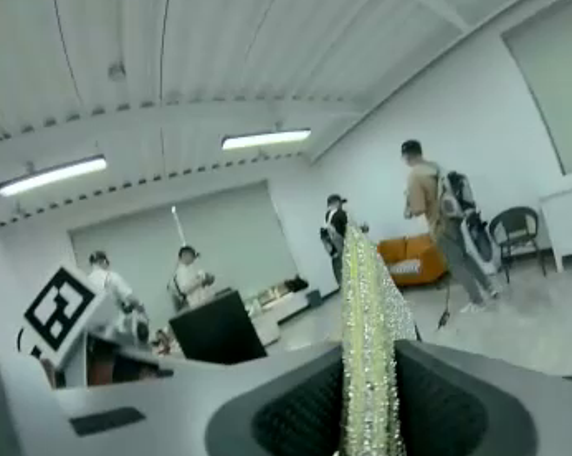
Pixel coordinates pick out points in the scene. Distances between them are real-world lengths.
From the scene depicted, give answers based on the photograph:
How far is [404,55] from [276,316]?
450.1 cm

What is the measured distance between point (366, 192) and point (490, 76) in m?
2.704

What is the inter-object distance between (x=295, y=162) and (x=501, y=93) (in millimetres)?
4030

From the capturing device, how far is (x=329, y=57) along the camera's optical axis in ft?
7.876

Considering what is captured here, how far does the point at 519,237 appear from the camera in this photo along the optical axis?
1823mm

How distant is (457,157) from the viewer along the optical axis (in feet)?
8.381

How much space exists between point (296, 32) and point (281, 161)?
3237 mm

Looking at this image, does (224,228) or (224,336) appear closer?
(224,336)

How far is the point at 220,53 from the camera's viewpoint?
203.0 centimetres

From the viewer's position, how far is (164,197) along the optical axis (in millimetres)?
4368

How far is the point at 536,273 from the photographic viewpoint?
1602mm

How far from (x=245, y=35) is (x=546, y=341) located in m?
3.256

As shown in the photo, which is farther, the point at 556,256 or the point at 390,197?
the point at 390,197

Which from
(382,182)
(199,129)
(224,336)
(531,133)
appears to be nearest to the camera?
(224,336)

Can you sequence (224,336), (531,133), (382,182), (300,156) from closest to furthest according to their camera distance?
(224,336), (531,133), (382,182), (300,156)

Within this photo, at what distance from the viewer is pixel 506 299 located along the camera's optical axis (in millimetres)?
1571

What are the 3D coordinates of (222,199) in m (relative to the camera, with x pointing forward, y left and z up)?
(4.830, 1.194, 0.528)

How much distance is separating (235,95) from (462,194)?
8.532ft

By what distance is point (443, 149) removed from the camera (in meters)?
2.699

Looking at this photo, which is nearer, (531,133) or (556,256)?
(556,256)

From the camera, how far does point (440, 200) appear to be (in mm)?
1704

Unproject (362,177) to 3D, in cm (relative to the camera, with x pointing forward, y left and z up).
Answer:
(416.8, -131.5, 90.0)

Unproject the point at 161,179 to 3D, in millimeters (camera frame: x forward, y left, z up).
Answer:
(4370, 2181, 804)
